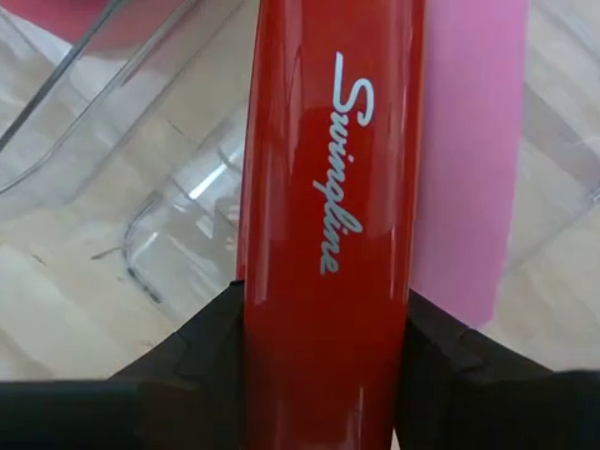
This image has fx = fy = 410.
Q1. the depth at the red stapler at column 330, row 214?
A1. Close to 69 millimeters.

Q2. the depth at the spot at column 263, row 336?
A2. Close to 73 millimeters.

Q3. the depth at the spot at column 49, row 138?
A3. Close to 194 millimeters.

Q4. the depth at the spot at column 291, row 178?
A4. Close to 68 millimeters.

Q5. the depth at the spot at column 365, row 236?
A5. Close to 70 millimeters.

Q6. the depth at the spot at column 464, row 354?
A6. Close to 68 millimeters.

